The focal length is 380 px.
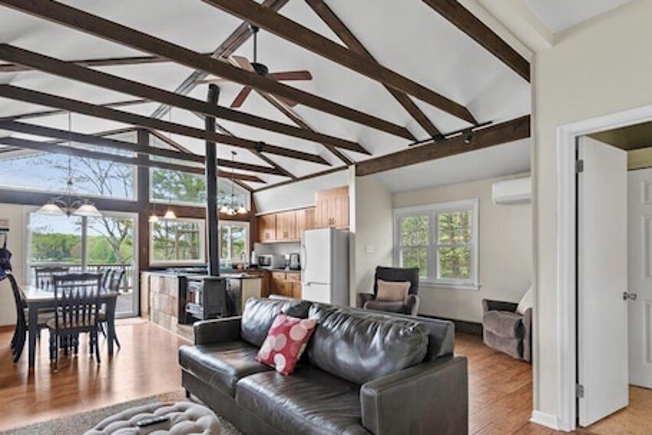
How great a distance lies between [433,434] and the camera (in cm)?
191

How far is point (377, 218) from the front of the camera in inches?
265

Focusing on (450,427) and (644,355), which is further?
(644,355)

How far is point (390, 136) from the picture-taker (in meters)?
5.85

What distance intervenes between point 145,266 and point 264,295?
8.02 ft

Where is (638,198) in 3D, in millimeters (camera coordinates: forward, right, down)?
(3644, 2684, -140)

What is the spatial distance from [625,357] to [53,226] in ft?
25.0

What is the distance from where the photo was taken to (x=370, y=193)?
668 centimetres

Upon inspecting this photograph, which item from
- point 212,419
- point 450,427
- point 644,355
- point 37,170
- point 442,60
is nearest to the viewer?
point 212,419

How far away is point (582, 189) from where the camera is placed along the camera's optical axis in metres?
2.82

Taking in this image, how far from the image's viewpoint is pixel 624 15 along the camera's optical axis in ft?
8.65

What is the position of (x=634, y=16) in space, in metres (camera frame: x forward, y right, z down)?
(2.60, 1.81, -1.18)

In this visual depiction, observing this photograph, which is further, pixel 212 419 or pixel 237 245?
pixel 237 245

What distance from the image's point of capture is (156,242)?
23.9 feet

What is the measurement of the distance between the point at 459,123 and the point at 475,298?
2.51 m

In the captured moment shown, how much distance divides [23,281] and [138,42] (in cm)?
509

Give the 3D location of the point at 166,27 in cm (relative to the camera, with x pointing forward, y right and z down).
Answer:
(363, -153, -178)

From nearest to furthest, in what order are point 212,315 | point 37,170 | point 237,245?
point 212,315
point 37,170
point 237,245

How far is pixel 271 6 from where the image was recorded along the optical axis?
356 cm

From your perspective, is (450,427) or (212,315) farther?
(212,315)

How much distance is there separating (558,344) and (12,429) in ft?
12.3

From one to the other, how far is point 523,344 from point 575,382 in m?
1.68

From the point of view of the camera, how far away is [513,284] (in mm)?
5405
